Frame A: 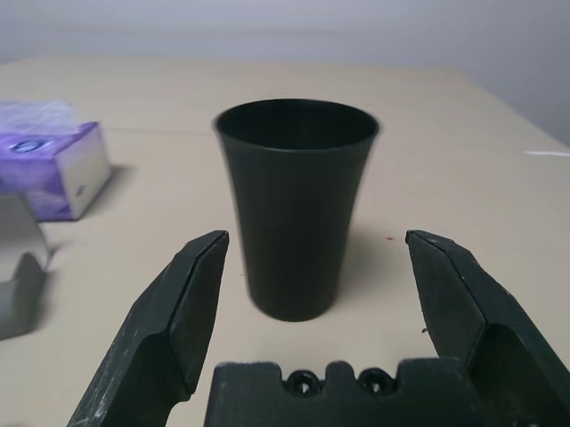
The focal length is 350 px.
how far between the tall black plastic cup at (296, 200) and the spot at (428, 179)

Roughly 27.0 centimeters

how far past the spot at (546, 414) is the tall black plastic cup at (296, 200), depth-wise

Roughly 10.0 centimeters

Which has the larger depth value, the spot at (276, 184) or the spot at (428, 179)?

The spot at (428, 179)

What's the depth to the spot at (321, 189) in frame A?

Roughly 16.3 centimeters

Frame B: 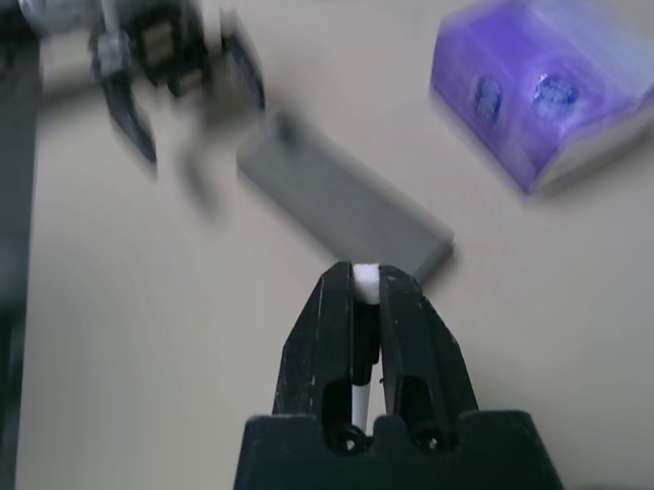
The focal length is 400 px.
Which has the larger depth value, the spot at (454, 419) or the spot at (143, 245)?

The spot at (143, 245)

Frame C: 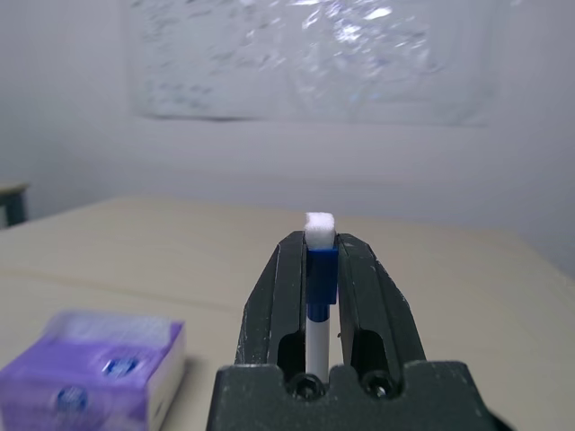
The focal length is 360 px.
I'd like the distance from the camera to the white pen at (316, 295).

Roughly 12.5 centimeters

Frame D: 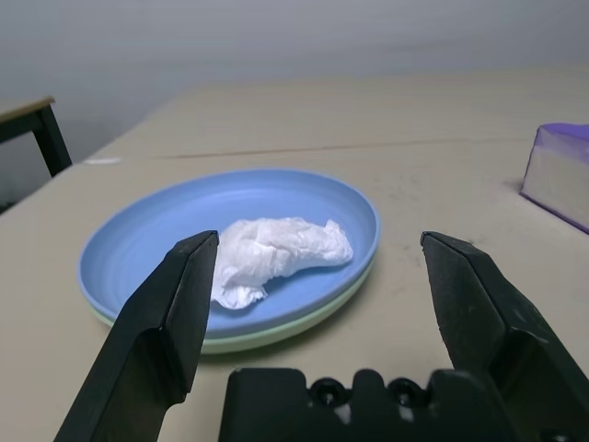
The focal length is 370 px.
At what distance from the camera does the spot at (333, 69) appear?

Roughly 125.5 centimeters

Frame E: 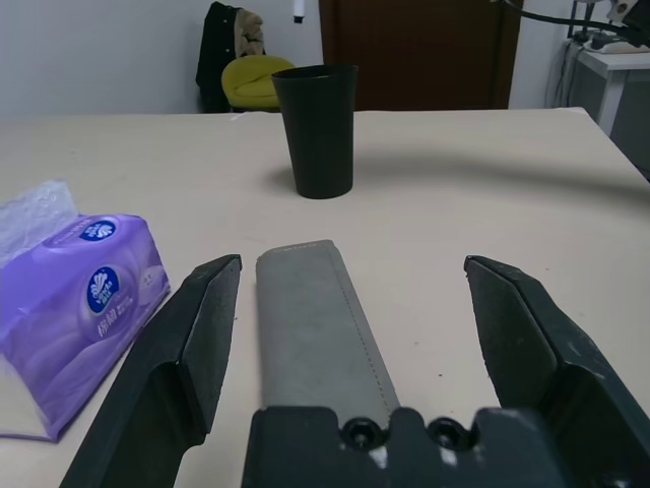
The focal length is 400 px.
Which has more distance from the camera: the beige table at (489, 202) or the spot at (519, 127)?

The spot at (519, 127)

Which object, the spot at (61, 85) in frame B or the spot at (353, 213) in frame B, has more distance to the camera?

The spot at (61, 85) in frame B

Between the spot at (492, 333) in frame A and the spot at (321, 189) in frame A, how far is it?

Roughly 9.7 centimeters

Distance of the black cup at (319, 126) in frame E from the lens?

Roughly 36.4 centimeters

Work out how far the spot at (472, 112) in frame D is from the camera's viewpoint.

Roughly 57.3 centimeters

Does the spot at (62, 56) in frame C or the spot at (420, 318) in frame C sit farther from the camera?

The spot at (62, 56) in frame C

